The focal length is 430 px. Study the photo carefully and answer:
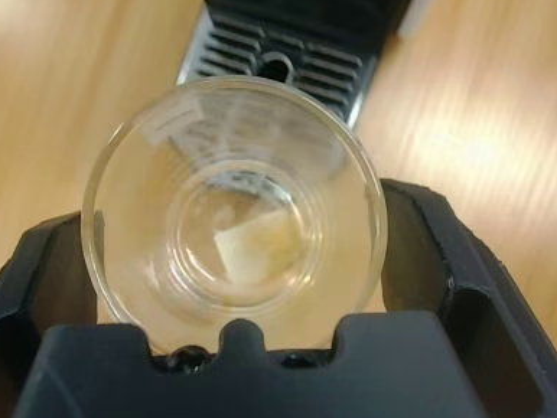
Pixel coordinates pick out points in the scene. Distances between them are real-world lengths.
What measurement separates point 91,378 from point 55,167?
20.2 cm

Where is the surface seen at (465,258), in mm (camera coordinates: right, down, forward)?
(37, 10, 89)

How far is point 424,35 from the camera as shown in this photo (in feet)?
0.730

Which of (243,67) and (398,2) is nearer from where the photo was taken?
(398,2)

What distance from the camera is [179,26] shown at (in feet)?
0.749

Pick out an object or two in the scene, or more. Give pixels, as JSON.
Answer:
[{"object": "glass", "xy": [235, 218]}]

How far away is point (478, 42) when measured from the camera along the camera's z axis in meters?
0.220

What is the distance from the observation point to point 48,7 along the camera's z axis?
23.2 centimetres

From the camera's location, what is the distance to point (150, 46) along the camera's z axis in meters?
0.228

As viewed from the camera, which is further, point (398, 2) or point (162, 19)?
point (162, 19)

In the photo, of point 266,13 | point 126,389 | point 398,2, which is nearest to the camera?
point 126,389

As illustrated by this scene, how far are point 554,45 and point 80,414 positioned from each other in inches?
9.93

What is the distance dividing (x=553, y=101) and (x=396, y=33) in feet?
0.265

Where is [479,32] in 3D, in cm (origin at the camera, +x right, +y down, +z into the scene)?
(9.7, -8.6, 22.1)

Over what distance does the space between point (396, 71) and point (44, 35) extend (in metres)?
0.189

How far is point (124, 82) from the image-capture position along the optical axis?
0.743 ft

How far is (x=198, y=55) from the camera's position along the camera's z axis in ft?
0.650

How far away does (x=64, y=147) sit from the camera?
0.225m
